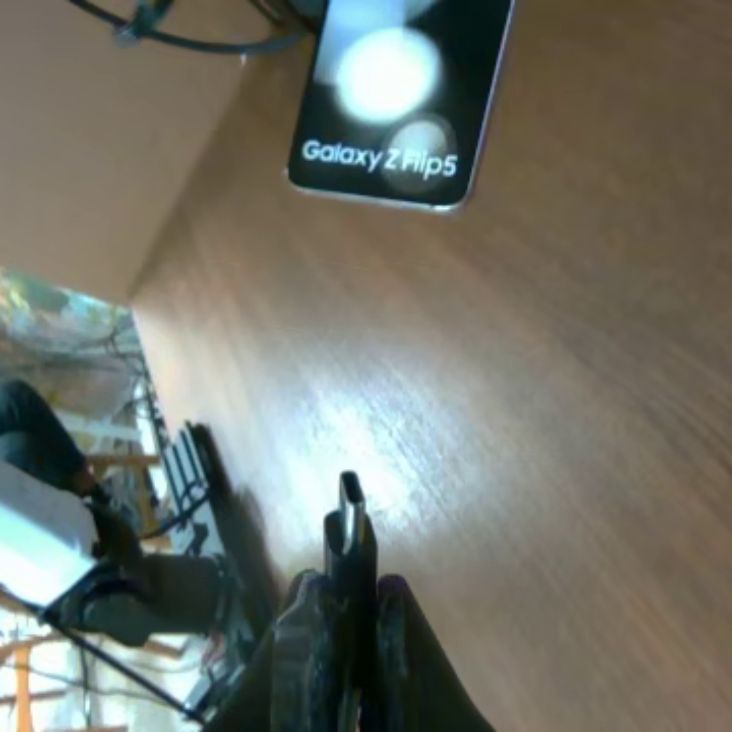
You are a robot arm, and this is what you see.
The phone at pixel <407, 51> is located 0.20 meters from the end effector's fingertips.
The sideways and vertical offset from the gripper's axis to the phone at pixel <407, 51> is 0.01 meters to the right and 0.08 meters up.
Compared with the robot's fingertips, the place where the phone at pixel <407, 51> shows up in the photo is higher.
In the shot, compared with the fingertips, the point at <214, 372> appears higher.
